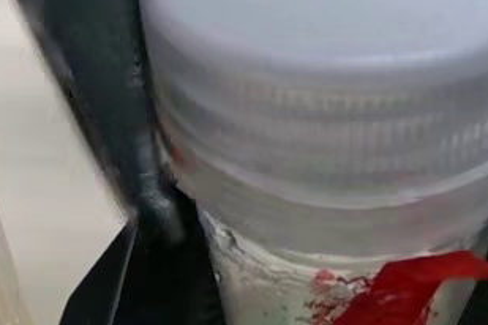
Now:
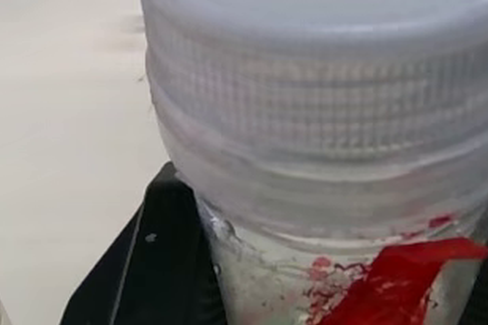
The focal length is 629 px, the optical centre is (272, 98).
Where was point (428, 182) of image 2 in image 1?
moved
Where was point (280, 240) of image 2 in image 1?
moved
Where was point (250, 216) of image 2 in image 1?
moved
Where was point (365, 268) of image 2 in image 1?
moved
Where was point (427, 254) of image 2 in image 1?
on the gripper
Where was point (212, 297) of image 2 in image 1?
on the gripper
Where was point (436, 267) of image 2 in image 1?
on the gripper
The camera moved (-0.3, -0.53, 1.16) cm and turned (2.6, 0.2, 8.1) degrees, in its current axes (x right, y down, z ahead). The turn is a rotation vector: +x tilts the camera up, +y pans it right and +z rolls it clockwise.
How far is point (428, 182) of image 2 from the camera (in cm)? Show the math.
Match in image 1: it moved, so can't triangulate
Depth by eye ≈ 5.3 cm
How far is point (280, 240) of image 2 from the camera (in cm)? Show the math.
Match in image 1: it moved, so can't triangulate
Depth by eye ≈ 5.7 cm
